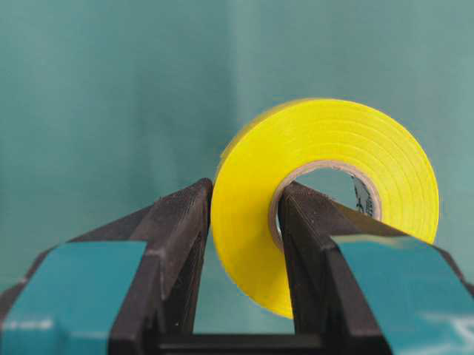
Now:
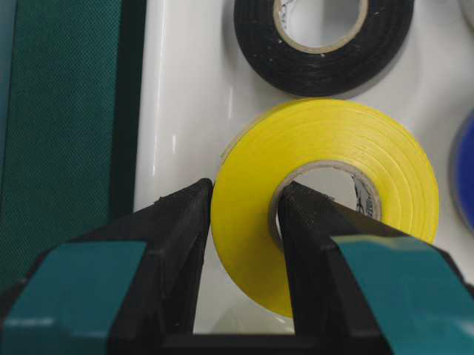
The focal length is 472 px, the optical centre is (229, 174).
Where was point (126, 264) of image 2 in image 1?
on the gripper
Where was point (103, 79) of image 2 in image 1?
out of view
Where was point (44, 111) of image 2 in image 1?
out of view
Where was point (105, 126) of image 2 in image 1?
out of view
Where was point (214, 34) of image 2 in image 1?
out of view
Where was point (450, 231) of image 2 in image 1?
out of view
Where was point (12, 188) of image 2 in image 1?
out of view
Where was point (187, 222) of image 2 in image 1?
on the gripper
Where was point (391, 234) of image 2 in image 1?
on the gripper
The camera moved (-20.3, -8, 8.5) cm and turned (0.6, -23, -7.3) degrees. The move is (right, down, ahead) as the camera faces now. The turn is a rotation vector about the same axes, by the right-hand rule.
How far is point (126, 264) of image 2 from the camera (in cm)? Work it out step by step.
In image 1: it moves with the camera, so can't triangulate
Depth ≈ 8.0 cm
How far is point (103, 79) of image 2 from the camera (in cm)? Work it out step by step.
In image 1: out of view, so can't triangulate
Depth ≈ 22.7 cm
